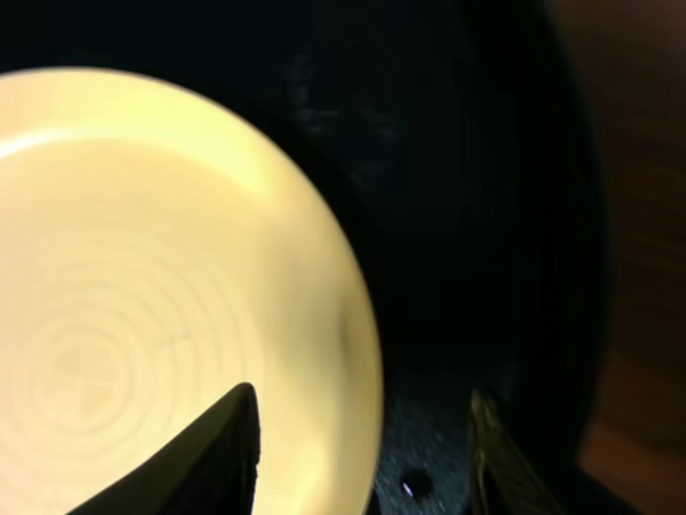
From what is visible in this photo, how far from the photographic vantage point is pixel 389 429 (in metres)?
0.141

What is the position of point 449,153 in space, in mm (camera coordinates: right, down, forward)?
(35, -34, 151)

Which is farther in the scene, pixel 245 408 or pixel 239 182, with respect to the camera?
pixel 239 182

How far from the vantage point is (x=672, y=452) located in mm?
141

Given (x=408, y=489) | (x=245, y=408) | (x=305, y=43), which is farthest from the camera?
(x=305, y=43)

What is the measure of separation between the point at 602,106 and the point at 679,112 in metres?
0.027

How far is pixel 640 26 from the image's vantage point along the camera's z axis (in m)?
0.160

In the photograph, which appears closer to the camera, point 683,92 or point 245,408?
point 245,408

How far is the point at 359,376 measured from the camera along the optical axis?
0.464 ft

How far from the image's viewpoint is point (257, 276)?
147 millimetres

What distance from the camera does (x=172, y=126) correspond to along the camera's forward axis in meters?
0.153

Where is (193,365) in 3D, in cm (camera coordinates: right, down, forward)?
(-4.6, 3.3, 14.5)

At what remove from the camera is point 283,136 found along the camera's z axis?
0.155 meters

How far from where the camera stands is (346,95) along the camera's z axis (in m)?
0.156

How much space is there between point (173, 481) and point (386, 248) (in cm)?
10.0

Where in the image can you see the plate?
(120, 288)

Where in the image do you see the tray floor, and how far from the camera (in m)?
[448, 215], 0.149 m

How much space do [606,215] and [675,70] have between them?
59 mm

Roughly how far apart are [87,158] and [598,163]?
0.171 metres
